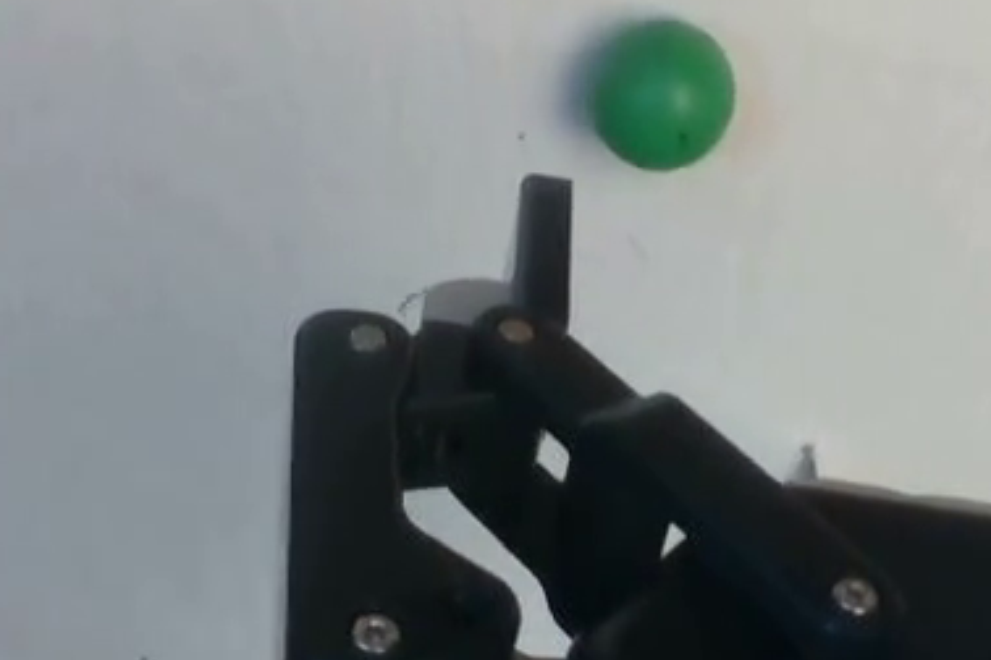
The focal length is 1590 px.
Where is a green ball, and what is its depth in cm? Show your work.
Location: (664, 95)
Opposite edges: (663, 22), (663, 168)
Apparent size = 168 - 22 = 146 px
True size ~ 4.2 cm
Depth = focal length * true size / apparent size = 1590 * 4.2 / 146 = 45.7 cm
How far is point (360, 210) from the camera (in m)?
0.527
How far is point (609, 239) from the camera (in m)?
0.537
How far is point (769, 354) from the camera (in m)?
0.570
